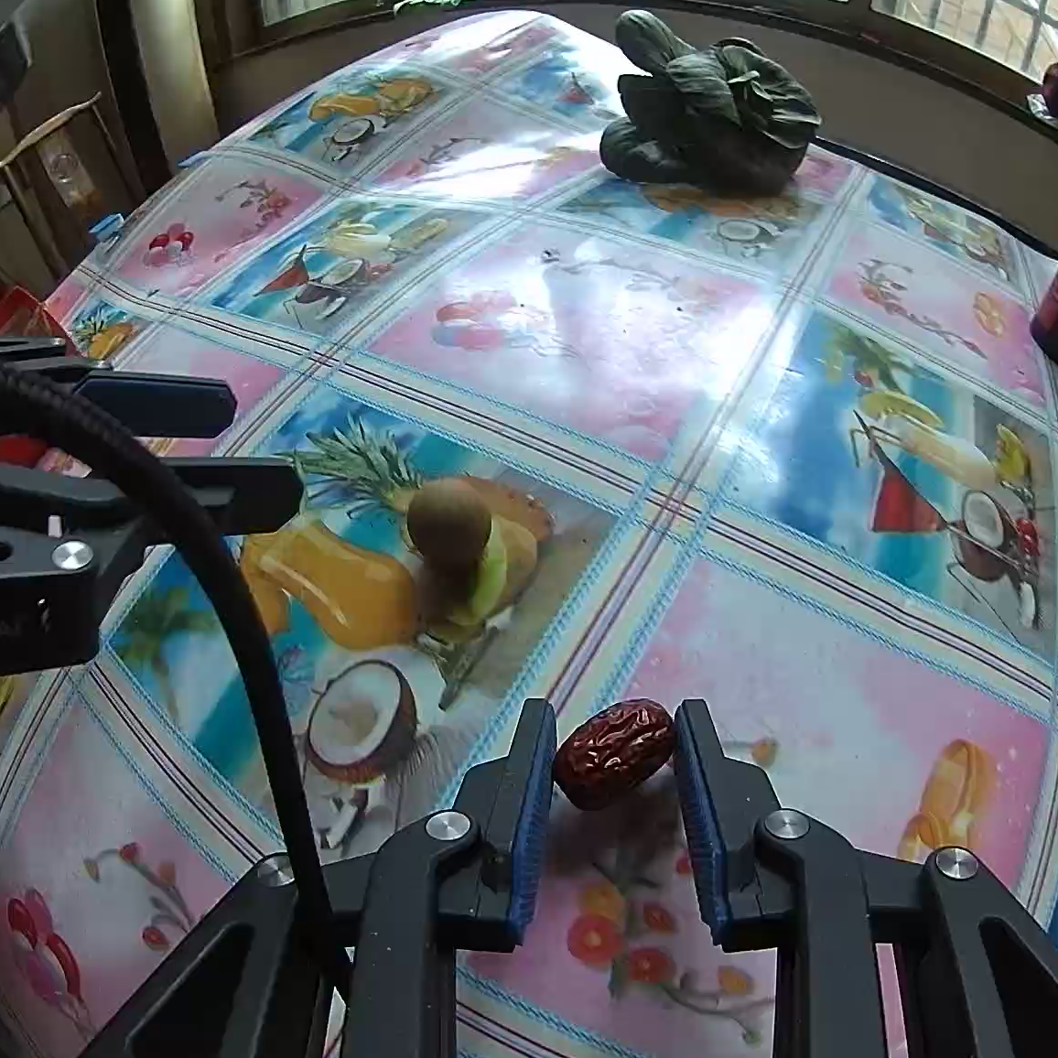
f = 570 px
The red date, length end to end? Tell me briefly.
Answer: Roughly 2.7 cm.
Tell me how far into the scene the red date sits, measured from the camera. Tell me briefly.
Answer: I'd estimate 11.1 cm.
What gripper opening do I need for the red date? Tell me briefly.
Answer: roughly 1.7 cm
